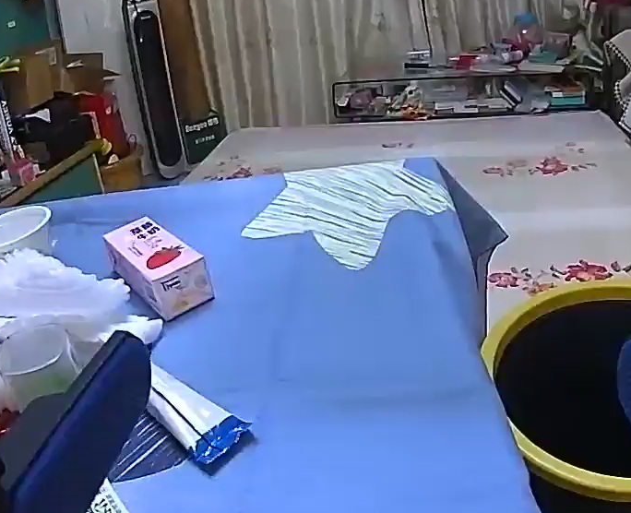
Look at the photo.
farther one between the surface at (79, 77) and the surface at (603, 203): The surface at (79, 77).
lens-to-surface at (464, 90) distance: 8.2 ft.
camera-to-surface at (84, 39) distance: 8.0 ft.
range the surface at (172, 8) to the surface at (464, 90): 5.1 ft.
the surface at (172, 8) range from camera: 8.8 ft.
